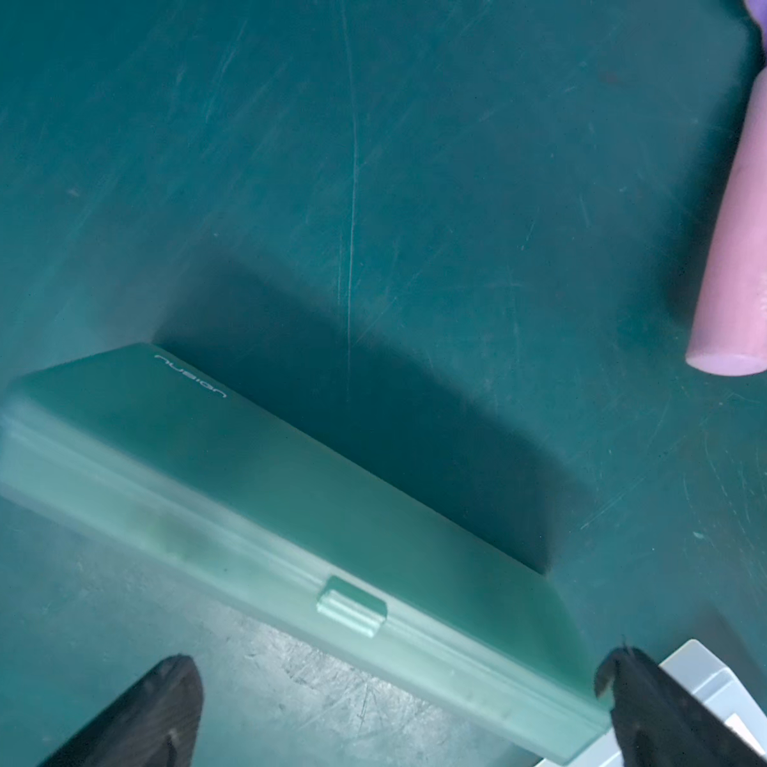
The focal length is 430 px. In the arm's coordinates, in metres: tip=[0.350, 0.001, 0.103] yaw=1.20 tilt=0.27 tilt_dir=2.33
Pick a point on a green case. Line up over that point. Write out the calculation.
Green case: at (137, 451)
Where the gripper would land: (393, 560)
Error right in the picture: about -0.063 m
Error up in the picture: about 0.037 m
Picture right, in the arm's axes = (cos(yaw), sin(yaw)) = (cos(1.20), sin(1.20)) = (0.362, 0.932)
Picture up, in the arm's axes = (-sin(yaw), cos(yaw)) = (-0.932, 0.362)
Move = error right * picture right + error up * picture up = -0.063 * (0.362, 0.932) + 0.037 * (-0.932, 0.362) = (-0.057, -0.045) m
New position = tip + move = (0.350, 0.001) + (-0.057, -0.045) = (0.293, -0.044) m
Distance to move = sqrt((-0.057)^2 + (-0.045)^2) = 0.073 m
Lined up to begin with (within 0.02 m)? 0.073 >= 0.02, so no
